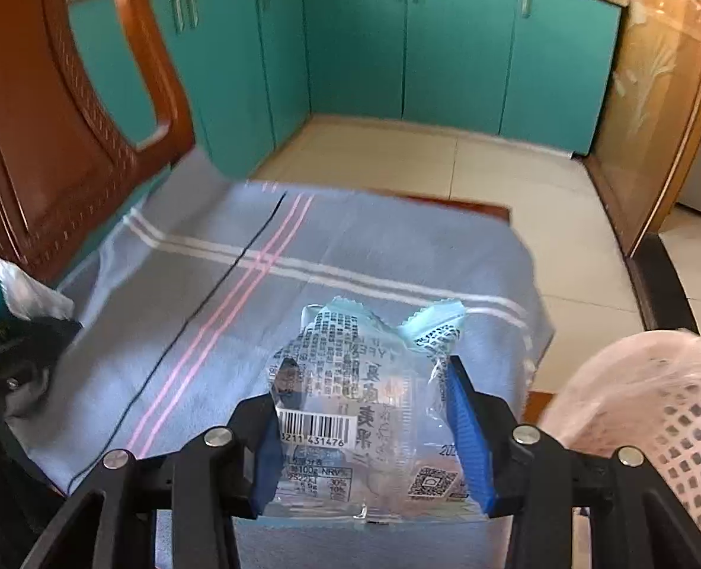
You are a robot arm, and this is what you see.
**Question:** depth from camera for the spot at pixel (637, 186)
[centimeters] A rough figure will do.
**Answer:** ~87 centimeters.

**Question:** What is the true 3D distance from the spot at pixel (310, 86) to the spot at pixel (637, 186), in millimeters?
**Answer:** ~1377 millimeters.

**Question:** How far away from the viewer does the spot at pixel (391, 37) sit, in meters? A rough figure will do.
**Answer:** ~1.20 meters.

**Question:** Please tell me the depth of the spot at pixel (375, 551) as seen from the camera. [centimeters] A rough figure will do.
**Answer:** ~16 centimeters.

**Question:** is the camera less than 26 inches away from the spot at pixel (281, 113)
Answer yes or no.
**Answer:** No.

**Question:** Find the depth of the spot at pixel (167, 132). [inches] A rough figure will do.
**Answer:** ~15 inches.

